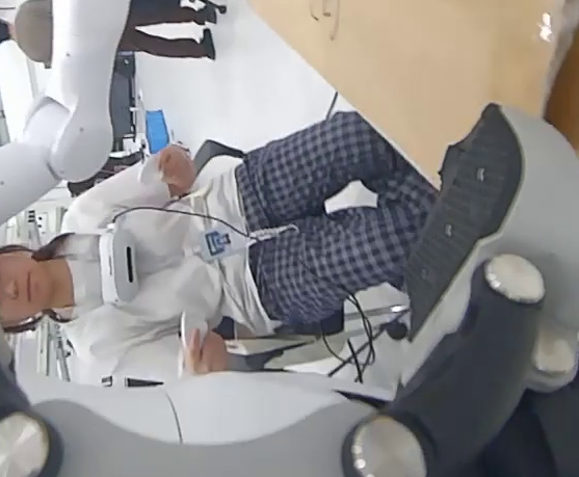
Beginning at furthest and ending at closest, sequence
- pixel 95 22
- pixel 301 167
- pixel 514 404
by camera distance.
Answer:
pixel 301 167 → pixel 95 22 → pixel 514 404

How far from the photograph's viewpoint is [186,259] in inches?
47.43

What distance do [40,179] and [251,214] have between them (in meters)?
0.57

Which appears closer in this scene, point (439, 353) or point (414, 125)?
point (439, 353)

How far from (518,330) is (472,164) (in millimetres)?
33

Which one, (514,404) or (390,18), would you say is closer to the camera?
(514,404)

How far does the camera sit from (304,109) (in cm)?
212.7

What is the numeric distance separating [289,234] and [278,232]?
0.107 feet

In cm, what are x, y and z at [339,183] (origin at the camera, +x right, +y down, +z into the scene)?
(9.5, -10.9, 104.7)

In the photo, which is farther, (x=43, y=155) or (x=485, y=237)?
(x=43, y=155)

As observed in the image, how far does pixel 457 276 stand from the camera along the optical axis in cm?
8.9

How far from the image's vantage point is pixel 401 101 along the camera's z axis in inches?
8.79

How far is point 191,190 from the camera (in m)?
1.25

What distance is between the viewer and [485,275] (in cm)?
8.2

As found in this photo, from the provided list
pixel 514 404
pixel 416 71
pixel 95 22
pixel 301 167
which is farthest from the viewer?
pixel 301 167

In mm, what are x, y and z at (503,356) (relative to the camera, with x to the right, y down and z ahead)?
(29, 16, 78)

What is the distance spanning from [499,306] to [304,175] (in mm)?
980

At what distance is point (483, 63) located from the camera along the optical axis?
0.17m

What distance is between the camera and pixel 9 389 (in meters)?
0.07

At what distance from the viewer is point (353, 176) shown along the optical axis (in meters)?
1.02

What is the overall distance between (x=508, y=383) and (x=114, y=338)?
1.12 metres

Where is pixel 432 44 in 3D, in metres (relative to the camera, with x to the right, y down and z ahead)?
(0.056, -0.075, 0.192)
